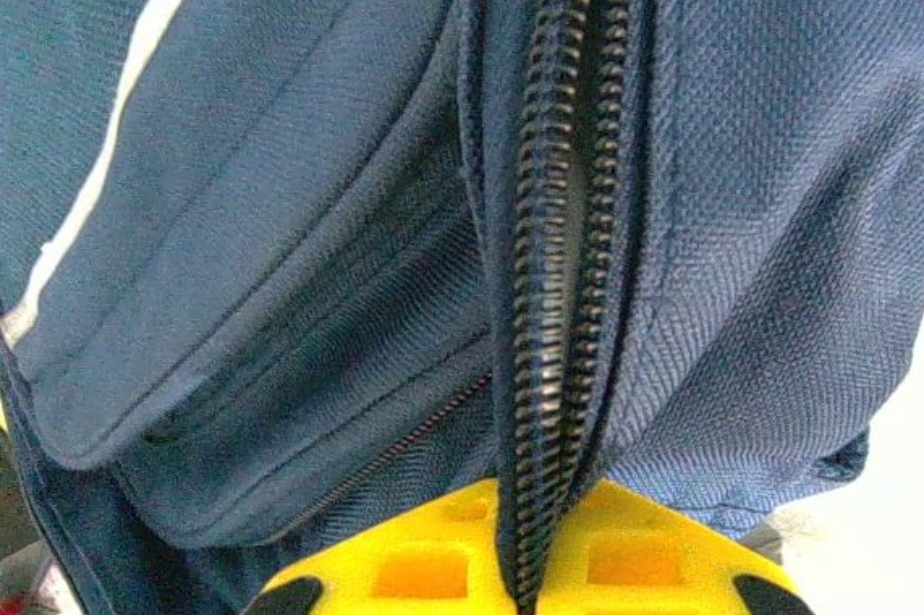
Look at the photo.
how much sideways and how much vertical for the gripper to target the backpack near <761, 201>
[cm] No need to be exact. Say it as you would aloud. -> right: three centimetres and up: five centimetres
